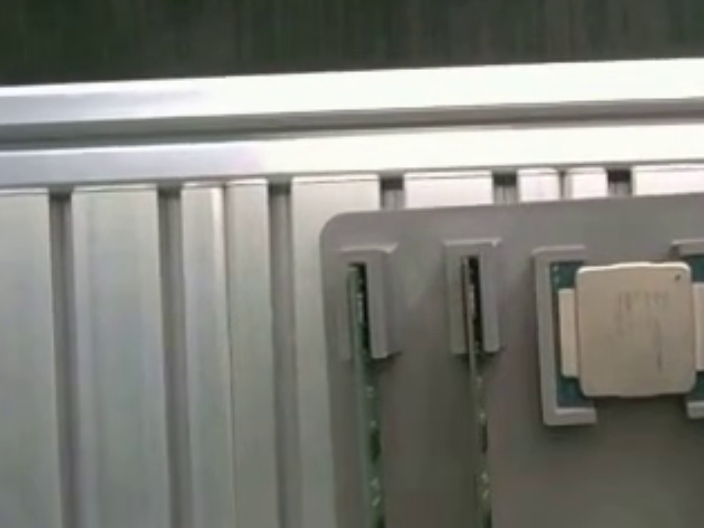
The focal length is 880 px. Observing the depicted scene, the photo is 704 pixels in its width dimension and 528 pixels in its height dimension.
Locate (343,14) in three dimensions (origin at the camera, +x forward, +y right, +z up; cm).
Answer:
(118.3, -0.9, 32.4)

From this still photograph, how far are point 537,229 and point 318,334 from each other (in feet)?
0.28

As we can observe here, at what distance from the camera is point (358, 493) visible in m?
0.30

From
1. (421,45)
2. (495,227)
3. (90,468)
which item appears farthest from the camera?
(421,45)

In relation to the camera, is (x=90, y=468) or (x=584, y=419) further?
(x=90, y=468)

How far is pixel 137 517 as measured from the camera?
12.65 inches

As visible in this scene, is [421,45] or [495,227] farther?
[421,45]

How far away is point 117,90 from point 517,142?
144 mm

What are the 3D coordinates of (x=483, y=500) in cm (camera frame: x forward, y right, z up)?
(29.0, 4.4, -8.0)

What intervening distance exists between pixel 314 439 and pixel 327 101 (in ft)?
0.39

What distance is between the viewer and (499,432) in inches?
11.57

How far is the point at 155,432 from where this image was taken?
0.32 metres

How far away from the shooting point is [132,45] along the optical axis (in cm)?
121.9

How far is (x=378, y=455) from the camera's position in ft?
0.97

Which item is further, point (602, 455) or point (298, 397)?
point (298, 397)

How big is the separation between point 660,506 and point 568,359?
0.06 m

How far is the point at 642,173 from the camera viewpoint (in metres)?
0.30

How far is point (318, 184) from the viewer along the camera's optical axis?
31.8 centimetres

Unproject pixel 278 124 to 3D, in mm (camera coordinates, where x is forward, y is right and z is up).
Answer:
(327, -26, 50)

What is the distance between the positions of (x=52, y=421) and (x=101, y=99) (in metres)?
0.12

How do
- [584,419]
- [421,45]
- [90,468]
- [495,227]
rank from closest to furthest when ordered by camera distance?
[584,419]
[495,227]
[90,468]
[421,45]

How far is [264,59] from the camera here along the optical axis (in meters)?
1.19

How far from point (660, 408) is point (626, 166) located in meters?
0.09
